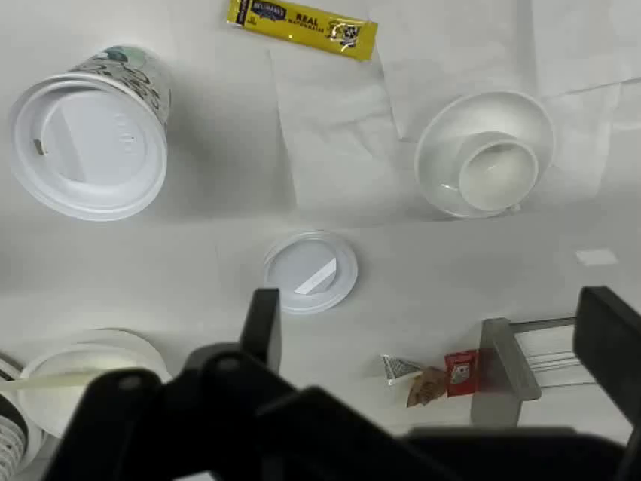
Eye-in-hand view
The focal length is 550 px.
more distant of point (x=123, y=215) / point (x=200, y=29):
Point (x=200, y=29).
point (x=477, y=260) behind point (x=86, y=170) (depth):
18.7 cm.
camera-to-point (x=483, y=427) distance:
62.8 cm.
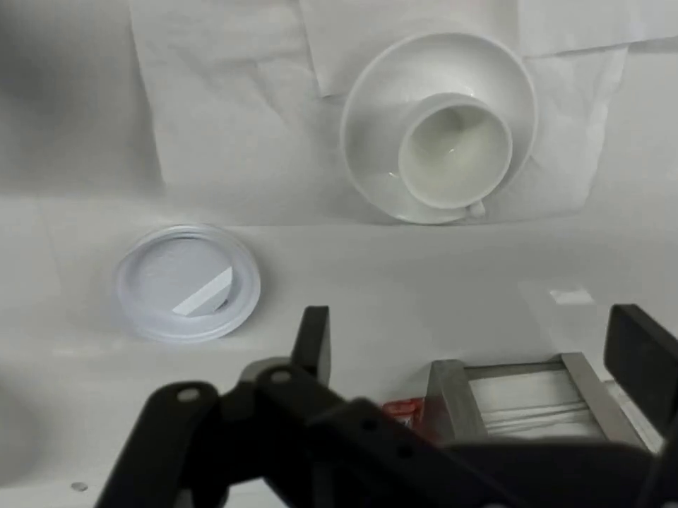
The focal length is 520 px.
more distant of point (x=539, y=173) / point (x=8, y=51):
Point (x=539, y=173).
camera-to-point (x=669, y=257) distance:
39.5 cm.
